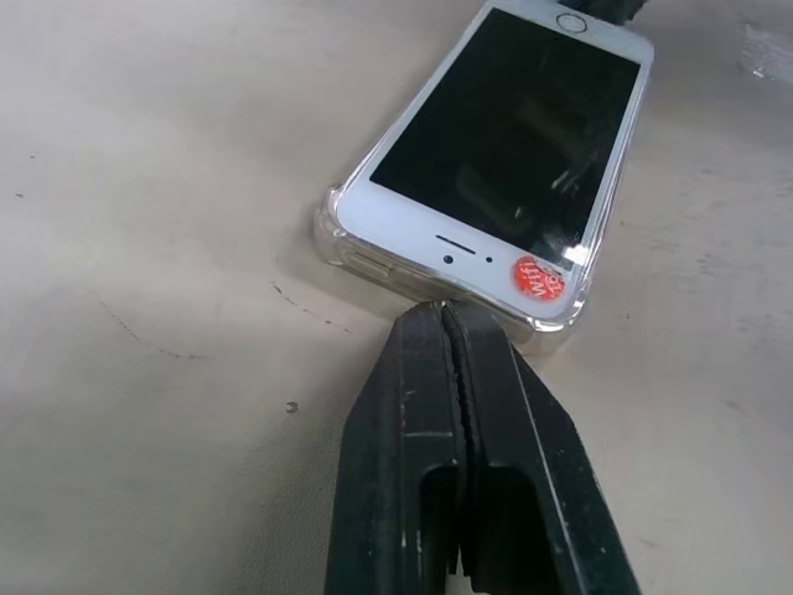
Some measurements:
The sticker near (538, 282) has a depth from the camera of 106 millimeters.
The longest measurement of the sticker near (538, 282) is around 12 millimeters.
